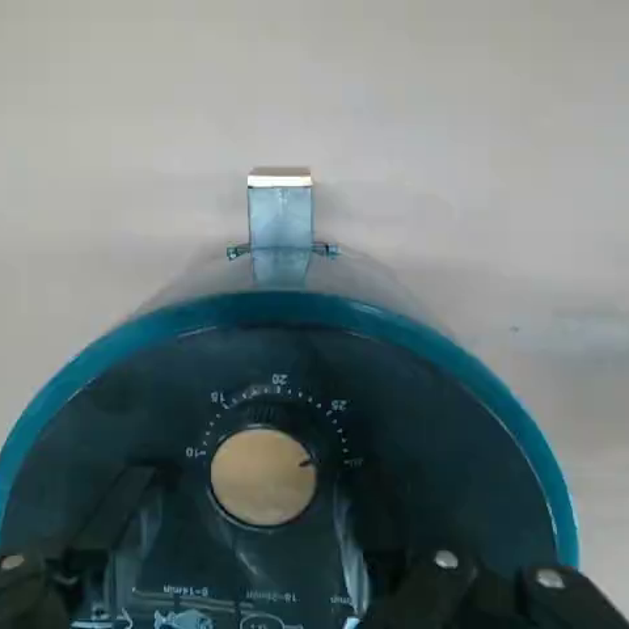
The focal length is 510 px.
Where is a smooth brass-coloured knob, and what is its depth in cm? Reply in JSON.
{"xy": [264, 476], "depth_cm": 14.4}
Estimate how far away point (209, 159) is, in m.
0.403
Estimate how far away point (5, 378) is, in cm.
44.5
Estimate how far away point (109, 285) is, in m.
0.425
